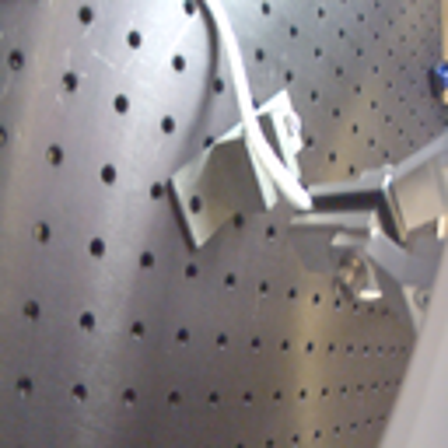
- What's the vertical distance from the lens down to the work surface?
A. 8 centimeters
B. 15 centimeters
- B. 15 centimeters
